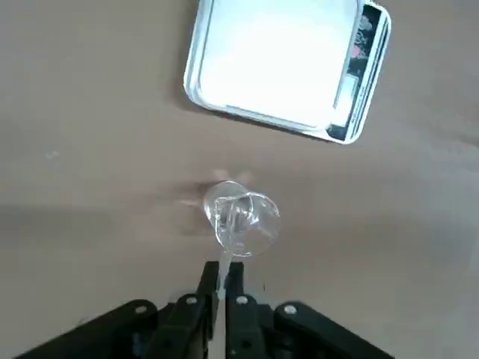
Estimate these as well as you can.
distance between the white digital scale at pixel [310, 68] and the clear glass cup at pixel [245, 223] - 15.9cm
